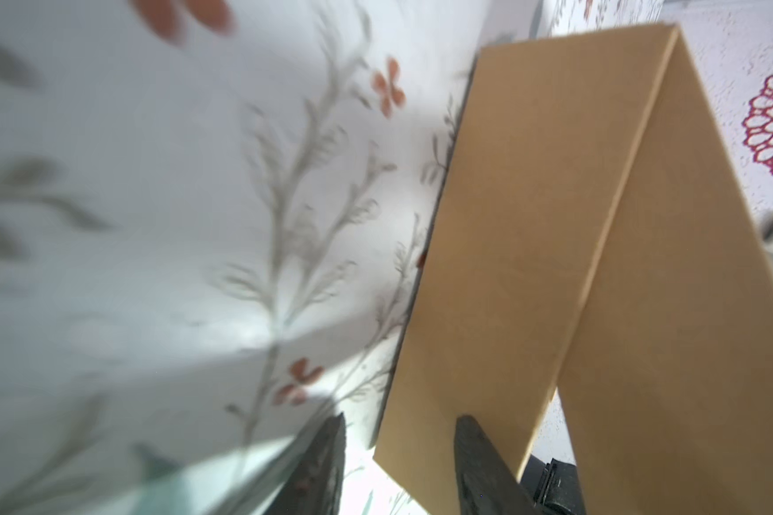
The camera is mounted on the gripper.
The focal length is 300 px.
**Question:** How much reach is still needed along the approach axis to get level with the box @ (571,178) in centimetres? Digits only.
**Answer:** 1.6

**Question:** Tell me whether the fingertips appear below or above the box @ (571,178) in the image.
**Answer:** below

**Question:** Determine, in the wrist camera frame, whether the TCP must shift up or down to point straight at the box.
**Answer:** up

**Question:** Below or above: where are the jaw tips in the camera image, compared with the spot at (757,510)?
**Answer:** above

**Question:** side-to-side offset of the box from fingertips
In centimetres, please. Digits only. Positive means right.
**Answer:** 4.3

